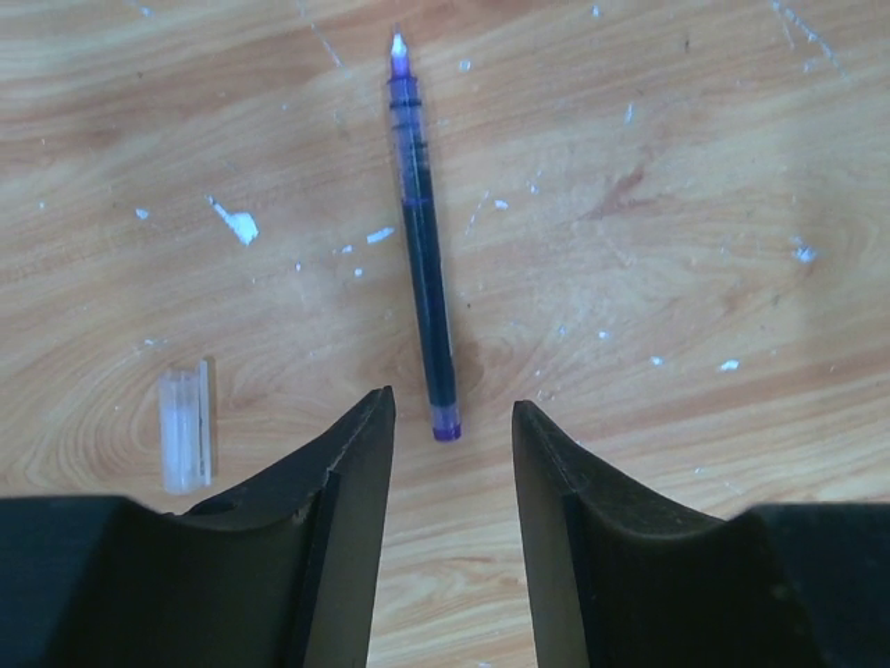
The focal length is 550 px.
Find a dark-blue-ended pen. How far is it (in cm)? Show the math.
Location: (406, 112)
Edges: (396, 31), (447, 440)
Size in pixels = √((447 − 396)² + (440 − 31)²) = 412 px
Physical size ≈ 12.1 cm
Distance from the camera = focal length × physical size / size in pixels = 550 × 12.1 / 412 = 16.2 cm
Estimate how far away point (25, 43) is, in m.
0.15
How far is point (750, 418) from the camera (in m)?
0.19
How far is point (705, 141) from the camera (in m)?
0.16
